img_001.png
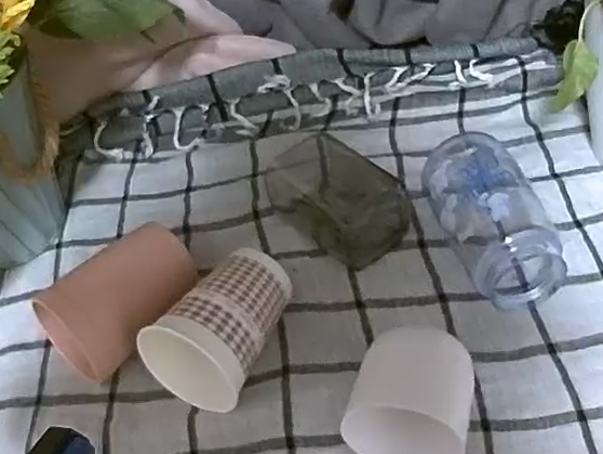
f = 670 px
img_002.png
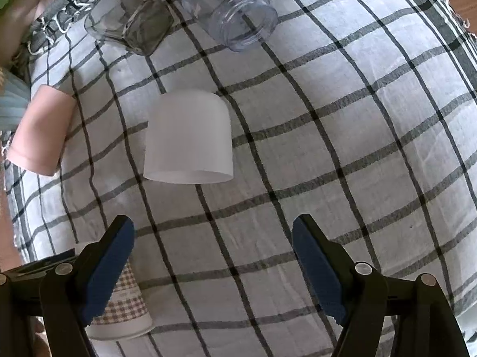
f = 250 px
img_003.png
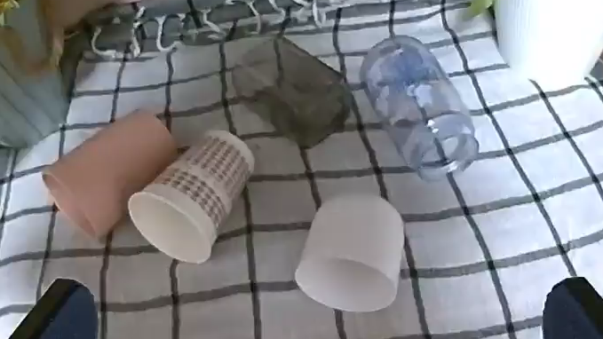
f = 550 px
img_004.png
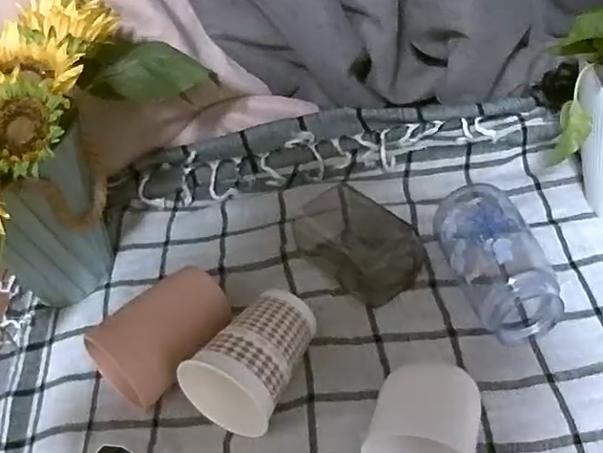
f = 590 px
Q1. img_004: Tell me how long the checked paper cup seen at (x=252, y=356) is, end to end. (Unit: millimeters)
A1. 106 mm

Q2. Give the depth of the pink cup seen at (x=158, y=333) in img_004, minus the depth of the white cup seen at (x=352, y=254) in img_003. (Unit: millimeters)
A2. 73 mm

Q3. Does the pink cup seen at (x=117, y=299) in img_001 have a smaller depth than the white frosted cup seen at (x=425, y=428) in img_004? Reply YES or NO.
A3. NO

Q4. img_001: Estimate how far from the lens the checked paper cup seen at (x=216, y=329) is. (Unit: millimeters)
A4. 384 mm

